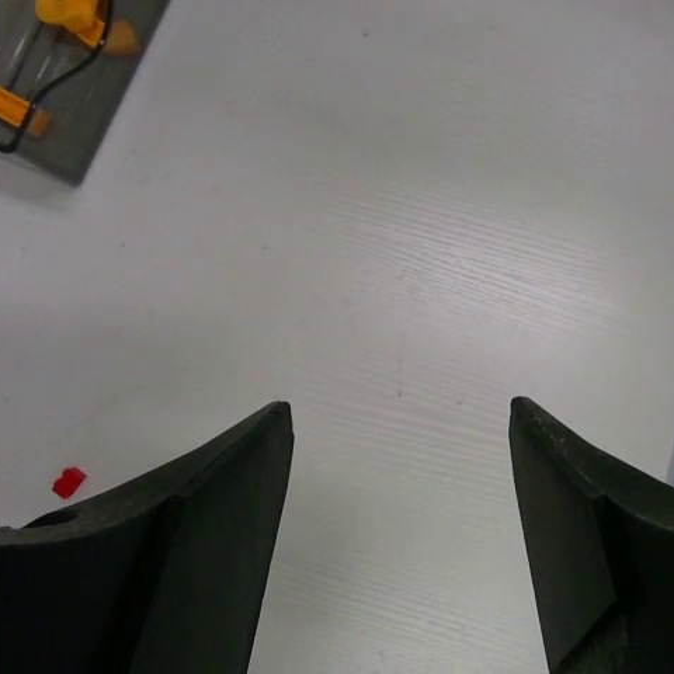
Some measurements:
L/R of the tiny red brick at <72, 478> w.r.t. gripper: Left
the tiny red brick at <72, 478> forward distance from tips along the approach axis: 0.069 m
